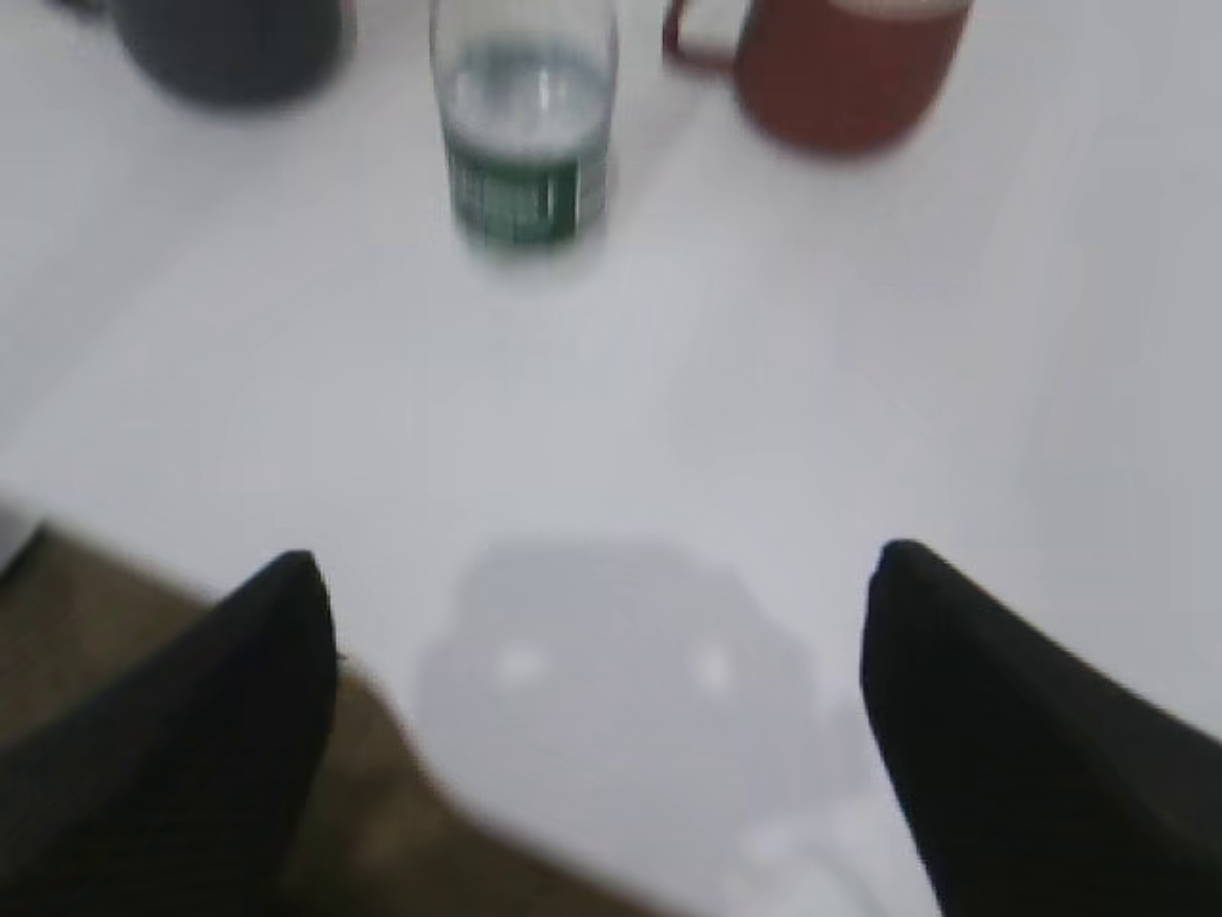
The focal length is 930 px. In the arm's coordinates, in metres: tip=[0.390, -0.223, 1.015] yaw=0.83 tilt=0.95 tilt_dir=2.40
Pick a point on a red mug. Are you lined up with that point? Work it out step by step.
Red mug: pixel (833, 75)
Going straight down, the gripper lands at: (598, 816)
Gap right in the image ≈ 0.087 m
Gap up in the image ≈ 0.240 m
Image right, in the arm's axes = (cos(yaw), sin(yaw)) = (cos(0.83), sin(0.83)) = (0.675, 0.738)
Image up, in the arm's axes = (-sin(yaw), cos(yaw)) = (-0.738, 0.675)
Move = gap right × image right + gap up × image up = 0.087 × (0.675, 0.738) + 0.240 × (-0.738, 0.675) = (-0.118, 0.226) m
Goal = tip + move = (0.390, -0.223) + (-0.118, 0.226) = (0.272, 0.003) m
Length of the move = √((-0.118)² + 0.226²) = 0.255 m
Lined up (within 0.02 m)? 0.255 ≥ 0.02, so no
